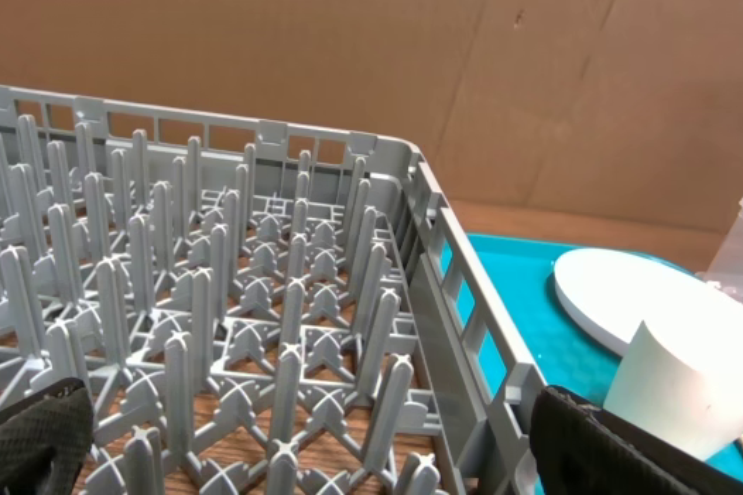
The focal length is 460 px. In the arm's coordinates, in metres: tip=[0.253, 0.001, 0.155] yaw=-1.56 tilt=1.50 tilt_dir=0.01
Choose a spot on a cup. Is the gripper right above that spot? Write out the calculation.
Cup: at (695, 382)
Spot straight below the gripper: below the image
Offset right in the image ≈ 0.216 m
Offset up in the image ≈ 0.108 m
Image right, in the arm's axes = (cos(yaw), sin(yaw)) = (cos(-1.56), sin(-1.56)) = (0.011, -1.000)
Image up, in the arm's axes = (-sin(yaw), cos(yaw)) = (1.000, 0.011)
Move = offset right × image right + offset up × image up = 0.216 × (0.011, -1.000) + 0.108 × (1.000, 0.011) = (0.110, -0.215) m
New position = tip + move = (0.253, 0.001) + (0.110, -0.215) = (0.363, -0.214) m
Distance to move = √(0.110² + (-0.215)²) = 0.242 m
Lined up (within 0.02 m)? 0.242 ≥ 0.02, so no
